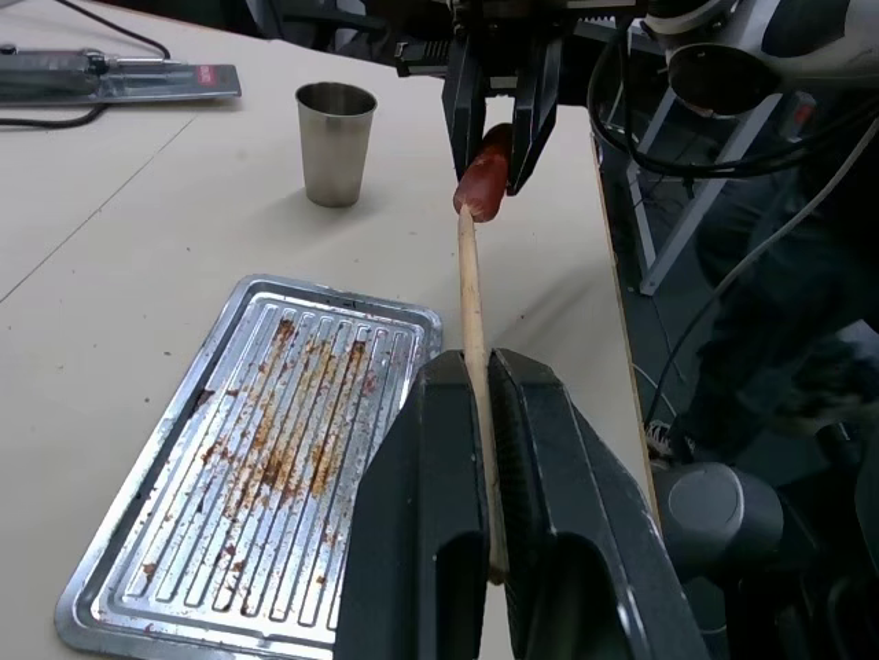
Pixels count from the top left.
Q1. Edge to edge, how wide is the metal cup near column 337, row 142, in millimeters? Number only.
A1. 51

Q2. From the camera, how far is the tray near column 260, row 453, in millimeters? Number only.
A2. 288

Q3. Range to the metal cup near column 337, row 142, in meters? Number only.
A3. 0.412

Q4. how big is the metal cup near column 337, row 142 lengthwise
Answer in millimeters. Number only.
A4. 98

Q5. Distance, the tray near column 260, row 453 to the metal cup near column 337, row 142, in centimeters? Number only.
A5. 24.5

